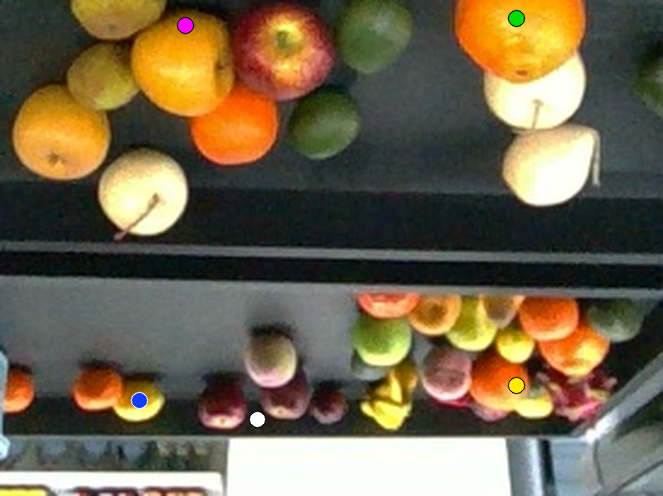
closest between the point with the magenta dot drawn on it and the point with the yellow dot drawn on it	point with the magenta dot drawn on it
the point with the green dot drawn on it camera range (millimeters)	670
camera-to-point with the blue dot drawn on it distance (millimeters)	1723
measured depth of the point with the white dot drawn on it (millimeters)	1857
